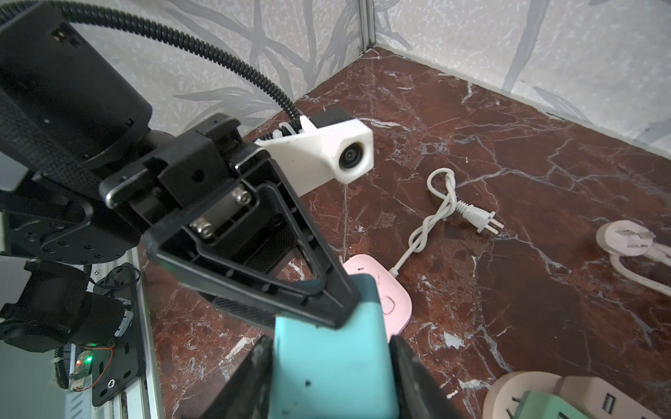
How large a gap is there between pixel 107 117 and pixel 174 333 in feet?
1.108

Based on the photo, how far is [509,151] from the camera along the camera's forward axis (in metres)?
0.374

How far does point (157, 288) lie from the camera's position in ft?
1.324

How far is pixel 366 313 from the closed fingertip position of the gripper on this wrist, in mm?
24

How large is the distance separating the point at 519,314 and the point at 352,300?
0.286m

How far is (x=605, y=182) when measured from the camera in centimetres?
31.5

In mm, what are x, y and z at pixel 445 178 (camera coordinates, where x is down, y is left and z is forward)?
(-45, -177, 351)

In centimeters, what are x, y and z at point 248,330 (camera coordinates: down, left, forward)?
(15.6, 10.9, 32.9)

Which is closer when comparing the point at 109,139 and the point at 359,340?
the point at 359,340

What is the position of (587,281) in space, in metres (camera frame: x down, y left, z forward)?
(0.074, -0.294, 0.266)

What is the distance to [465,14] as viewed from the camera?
1.479ft

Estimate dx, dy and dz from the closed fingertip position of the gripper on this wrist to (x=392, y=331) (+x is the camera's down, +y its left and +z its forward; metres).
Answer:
(0.074, -0.074, 0.166)

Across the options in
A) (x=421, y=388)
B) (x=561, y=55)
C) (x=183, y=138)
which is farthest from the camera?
(x=561, y=55)

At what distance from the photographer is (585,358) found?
23.5 cm

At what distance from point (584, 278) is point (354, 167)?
306 millimetres

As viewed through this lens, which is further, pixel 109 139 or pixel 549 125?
pixel 549 125

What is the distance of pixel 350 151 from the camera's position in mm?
164

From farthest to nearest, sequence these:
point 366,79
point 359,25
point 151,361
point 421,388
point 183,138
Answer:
1. point 359,25
2. point 366,79
3. point 151,361
4. point 183,138
5. point 421,388

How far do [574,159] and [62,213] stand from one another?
1.853 ft

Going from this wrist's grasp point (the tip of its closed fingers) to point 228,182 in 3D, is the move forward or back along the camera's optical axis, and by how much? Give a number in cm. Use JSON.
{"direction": "forward", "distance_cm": 2.0}

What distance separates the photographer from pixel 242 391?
0.066m

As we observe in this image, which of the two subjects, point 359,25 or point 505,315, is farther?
point 359,25

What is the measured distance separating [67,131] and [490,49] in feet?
1.985

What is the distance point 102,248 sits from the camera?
170mm

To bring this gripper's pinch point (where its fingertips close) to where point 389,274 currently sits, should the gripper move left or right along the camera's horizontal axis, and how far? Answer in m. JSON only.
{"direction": "right", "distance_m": 0.079}

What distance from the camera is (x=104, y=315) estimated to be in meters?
0.341

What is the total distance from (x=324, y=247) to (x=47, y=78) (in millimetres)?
136
